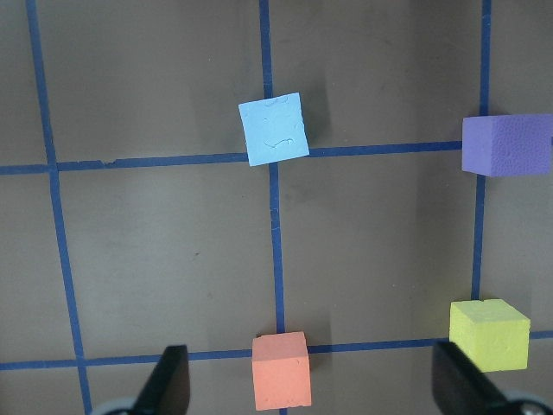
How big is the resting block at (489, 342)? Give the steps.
Real size ≈ 8.1 cm
Edges: (489, 300), (489, 371)
Size in pixels = 371 − 300 = 71 px
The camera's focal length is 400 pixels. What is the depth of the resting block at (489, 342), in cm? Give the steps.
Depth = focal length × real size ÷ size in pixels = 400 × 8.1 ÷ 71 = 45.6 cm
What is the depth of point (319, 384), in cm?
50.1
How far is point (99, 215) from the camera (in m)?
0.46
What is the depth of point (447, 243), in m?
0.47
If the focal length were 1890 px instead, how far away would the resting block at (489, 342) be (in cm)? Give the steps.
Depth = focal length × real size ÷ size in pixels = 1890 × 8.1 ÷ 71 = 215.6 cm
